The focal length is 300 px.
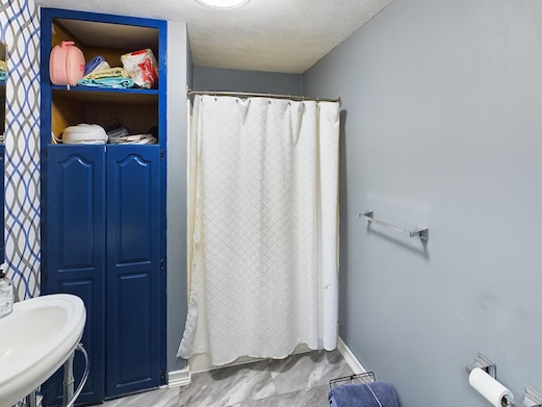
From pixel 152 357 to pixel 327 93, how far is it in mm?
2300

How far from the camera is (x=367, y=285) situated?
1.96 metres

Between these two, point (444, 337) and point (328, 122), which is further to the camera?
point (328, 122)

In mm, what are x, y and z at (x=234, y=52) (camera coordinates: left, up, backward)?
(288, 1187, -2393)

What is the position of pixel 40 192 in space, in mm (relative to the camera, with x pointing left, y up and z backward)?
(1356, 66, -1750)

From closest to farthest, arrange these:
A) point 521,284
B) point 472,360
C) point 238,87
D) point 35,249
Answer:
1. point 521,284
2. point 472,360
3. point 35,249
4. point 238,87

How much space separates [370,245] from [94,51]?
7.90ft

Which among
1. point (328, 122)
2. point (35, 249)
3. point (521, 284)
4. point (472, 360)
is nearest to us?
point (521, 284)

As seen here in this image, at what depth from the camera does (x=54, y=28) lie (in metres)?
1.83

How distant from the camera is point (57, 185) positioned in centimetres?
175

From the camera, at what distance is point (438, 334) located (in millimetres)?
1377

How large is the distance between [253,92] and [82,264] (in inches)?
80.3

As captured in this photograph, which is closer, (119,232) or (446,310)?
(446,310)

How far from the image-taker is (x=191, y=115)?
1.96 m

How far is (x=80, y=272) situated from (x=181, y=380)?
97cm

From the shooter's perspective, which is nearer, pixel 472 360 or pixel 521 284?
pixel 521 284

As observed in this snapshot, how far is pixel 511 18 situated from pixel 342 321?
2028mm

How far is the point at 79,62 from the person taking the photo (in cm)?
180

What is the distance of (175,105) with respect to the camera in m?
1.93

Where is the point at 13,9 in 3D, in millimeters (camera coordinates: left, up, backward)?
(1288, 964, -1515)

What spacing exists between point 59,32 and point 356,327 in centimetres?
276

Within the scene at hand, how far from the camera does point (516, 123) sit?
1.04 metres

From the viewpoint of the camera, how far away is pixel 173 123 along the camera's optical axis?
1.92 m
